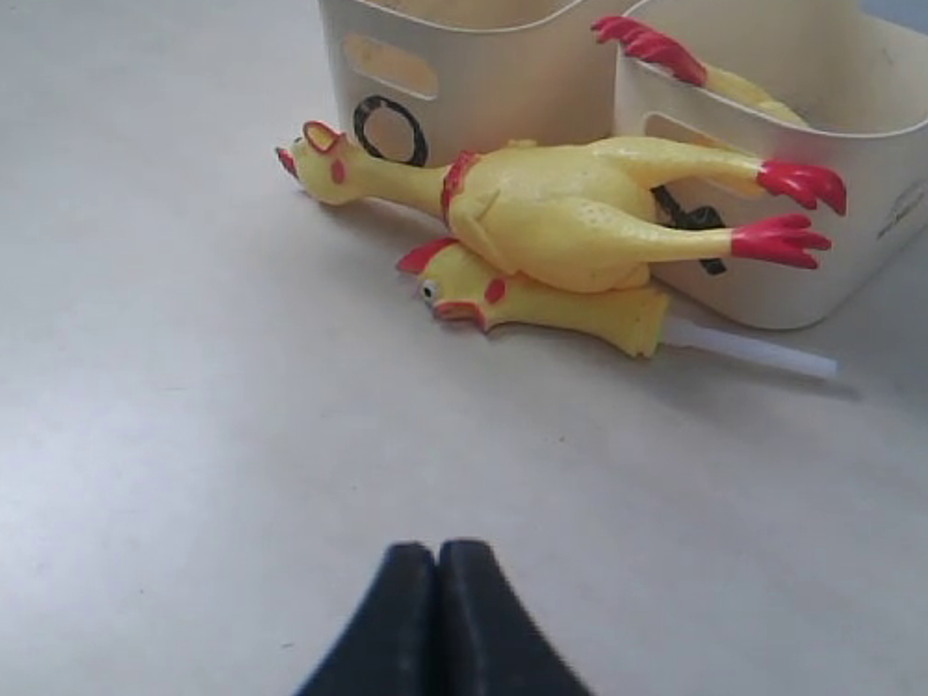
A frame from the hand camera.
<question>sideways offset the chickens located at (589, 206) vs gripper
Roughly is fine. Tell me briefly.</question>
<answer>For the chickens located at (589, 206): 85 millimeters to the right.</answer>
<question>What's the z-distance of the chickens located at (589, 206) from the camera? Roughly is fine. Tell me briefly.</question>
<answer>It's 481 millimeters away.</answer>
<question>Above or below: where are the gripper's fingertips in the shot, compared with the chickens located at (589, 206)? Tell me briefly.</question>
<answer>The gripper's fingertips appear below the chickens located at (589, 206) in the shot.</answer>
